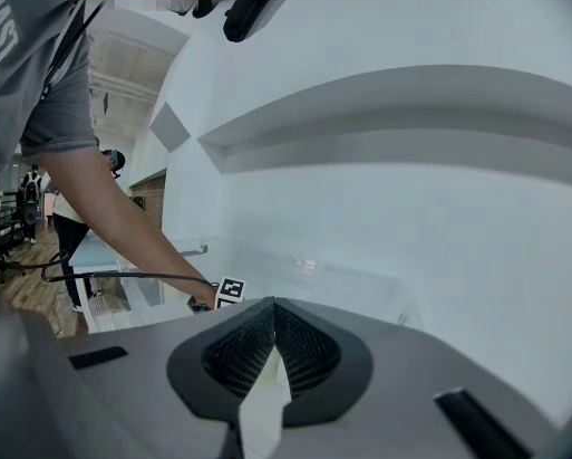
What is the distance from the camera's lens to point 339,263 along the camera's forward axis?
0.466 metres

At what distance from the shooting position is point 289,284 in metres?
0.570

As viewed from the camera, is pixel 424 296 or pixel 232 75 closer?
pixel 424 296

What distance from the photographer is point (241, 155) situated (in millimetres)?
677

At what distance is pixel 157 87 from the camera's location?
1575mm

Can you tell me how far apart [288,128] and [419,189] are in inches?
17.50

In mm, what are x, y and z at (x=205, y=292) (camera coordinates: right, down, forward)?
(-196, 156, 377)

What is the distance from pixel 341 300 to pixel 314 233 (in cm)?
21.4

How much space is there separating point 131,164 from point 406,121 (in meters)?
5.363

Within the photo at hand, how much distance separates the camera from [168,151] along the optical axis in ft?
2.671

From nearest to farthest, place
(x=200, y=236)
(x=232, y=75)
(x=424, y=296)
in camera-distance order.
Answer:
1. (x=424, y=296)
2. (x=232, y=75)
3. (x=200, y=236)

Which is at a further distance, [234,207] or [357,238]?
[234,207]

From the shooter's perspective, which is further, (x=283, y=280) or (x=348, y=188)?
(x=283, y=280)

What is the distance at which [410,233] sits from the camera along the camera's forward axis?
0.357 meters

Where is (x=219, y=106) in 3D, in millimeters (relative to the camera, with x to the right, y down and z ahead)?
(-255, -478, 532)

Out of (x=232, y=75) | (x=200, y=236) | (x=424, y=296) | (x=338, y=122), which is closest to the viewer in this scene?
(x=424, y=296)

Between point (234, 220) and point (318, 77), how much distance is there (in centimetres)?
59.6

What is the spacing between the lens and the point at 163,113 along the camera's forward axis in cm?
55.4

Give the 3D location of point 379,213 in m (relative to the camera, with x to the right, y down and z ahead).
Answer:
(0.235, -0.037, 0.396)

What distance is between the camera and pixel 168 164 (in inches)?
31.82

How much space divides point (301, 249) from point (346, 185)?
23.4 centimetres

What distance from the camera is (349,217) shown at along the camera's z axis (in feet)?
1.447

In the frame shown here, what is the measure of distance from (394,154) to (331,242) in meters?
0.285
